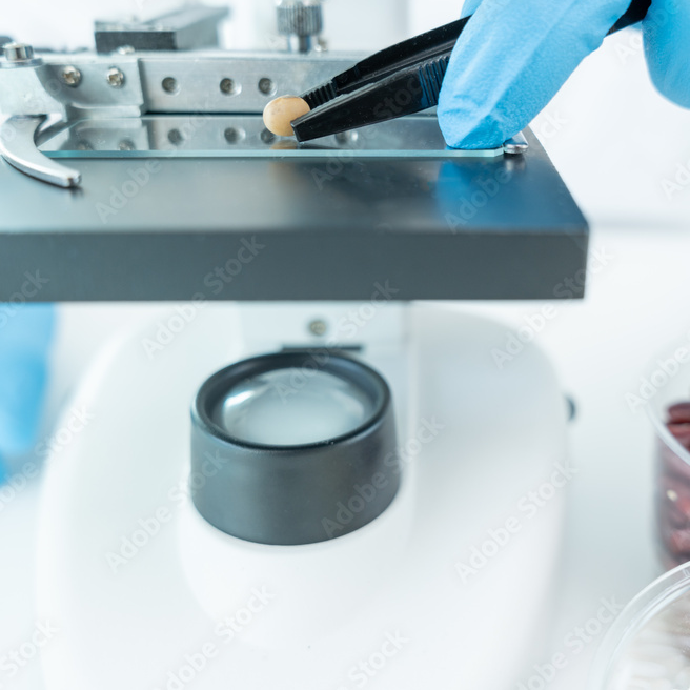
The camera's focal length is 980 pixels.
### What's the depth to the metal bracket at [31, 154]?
Around 16.7 cm.

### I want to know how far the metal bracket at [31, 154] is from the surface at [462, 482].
Around 10.0 cm.

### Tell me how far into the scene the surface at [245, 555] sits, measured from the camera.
Around 17.5 cm.

